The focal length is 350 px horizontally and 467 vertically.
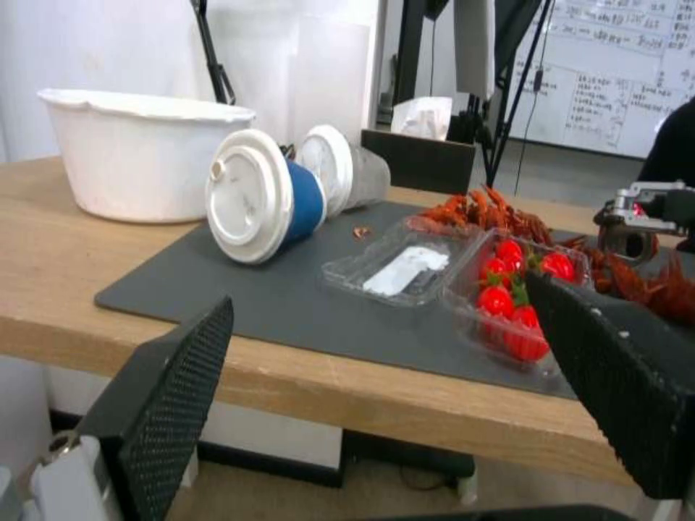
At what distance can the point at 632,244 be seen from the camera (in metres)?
0.434

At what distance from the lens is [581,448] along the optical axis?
19.7 cm

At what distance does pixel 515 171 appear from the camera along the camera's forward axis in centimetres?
262.0

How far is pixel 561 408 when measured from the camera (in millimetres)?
214

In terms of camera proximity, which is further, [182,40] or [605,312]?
[182,40]

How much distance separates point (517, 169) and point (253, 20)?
2.368m

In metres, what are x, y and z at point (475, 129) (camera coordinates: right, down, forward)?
(0.737, -0.575, 2.004)

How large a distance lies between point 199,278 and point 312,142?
21.2 centimetres

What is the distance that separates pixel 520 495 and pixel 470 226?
1.039m

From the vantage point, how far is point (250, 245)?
31.0 centimetres

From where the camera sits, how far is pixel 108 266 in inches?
11.64

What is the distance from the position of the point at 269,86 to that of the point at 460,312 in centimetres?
70.7

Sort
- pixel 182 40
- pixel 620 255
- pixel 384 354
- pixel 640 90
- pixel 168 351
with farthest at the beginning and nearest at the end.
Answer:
1. pixel 640 90
2. pixel 182 40
3. pixel 620 255
4. pixel 384 354
5. pixel 168 351

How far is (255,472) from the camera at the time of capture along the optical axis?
113.2 cm

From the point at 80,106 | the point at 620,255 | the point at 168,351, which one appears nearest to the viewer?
the point at 168,351

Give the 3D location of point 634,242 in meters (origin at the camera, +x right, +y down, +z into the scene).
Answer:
(0.357, -0.020, 0.432)

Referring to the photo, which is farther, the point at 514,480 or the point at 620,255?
the point at 514,480

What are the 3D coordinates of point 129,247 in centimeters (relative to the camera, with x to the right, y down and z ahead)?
(-20.4, -1.2, 33.2)

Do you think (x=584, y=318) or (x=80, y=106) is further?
(x=80, y=106)

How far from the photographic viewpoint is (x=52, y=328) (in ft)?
0.731

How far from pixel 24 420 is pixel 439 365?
51.10 inches

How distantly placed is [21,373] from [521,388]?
4.280 ft

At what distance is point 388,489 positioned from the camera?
3.715ft
